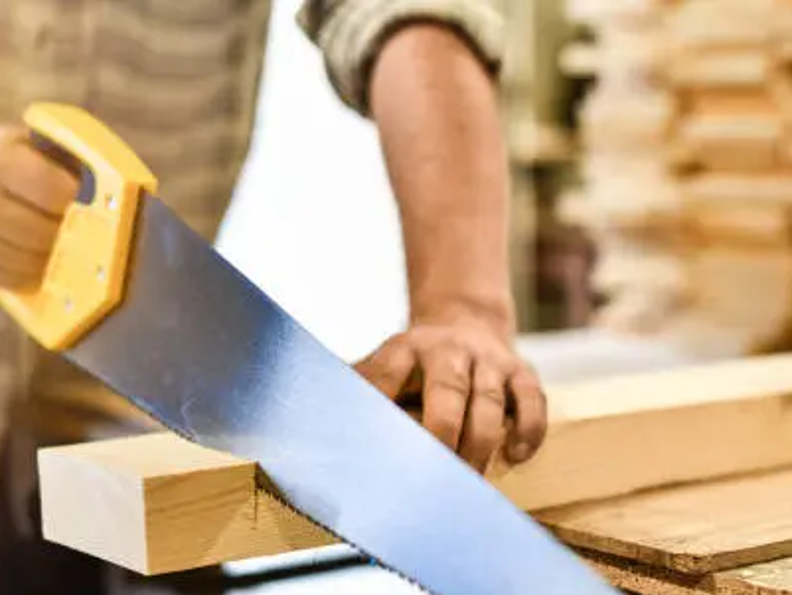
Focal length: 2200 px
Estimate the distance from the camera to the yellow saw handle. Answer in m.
1.27
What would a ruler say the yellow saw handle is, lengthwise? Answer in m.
0.13
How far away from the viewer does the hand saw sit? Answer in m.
1.26
